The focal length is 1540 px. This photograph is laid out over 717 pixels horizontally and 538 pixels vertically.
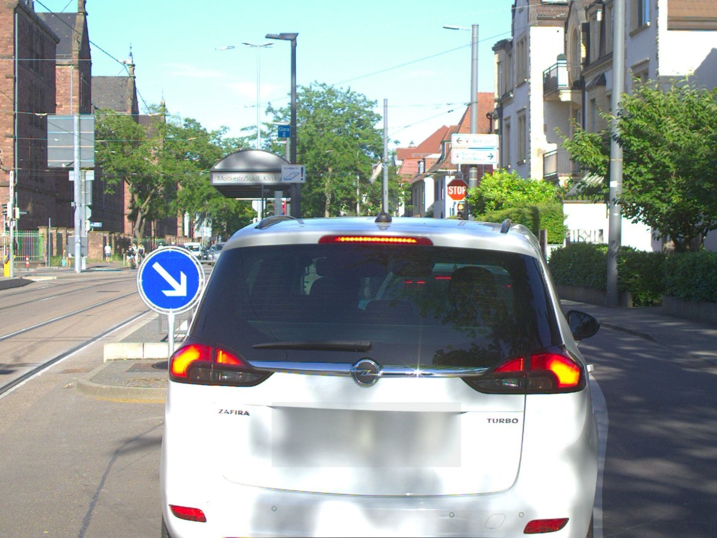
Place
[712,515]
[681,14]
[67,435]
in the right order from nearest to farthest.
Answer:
[712,515] < [67,435] < [681,14]

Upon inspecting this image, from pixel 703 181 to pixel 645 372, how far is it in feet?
42.4

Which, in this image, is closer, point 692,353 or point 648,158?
point 692,353

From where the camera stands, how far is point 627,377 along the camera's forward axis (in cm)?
1802

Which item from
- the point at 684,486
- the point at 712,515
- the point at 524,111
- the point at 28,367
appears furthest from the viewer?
the point at 524,111

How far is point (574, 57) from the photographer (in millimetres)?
63490

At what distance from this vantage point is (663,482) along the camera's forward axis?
1025 centimetres

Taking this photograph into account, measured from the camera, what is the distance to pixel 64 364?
19.0 meters

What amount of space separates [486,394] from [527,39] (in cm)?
6662

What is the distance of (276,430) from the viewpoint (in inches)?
232

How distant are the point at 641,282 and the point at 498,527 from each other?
29093 millimetres

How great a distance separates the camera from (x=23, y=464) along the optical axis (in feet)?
34.5

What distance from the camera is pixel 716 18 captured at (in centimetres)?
4946

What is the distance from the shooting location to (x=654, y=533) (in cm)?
846

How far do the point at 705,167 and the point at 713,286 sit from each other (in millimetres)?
2984

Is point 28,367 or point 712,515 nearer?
point 712,515

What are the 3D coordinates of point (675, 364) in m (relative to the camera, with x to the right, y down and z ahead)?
(4.17, 1.24, 20.18)

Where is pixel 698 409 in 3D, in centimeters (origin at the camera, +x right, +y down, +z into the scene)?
(327, 134, 1476)

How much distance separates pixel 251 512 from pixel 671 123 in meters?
29.3

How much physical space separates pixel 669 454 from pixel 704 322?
56.5 ft

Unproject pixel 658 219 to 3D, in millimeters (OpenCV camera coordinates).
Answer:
(7321, -1209, 37394)

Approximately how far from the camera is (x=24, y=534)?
803cm
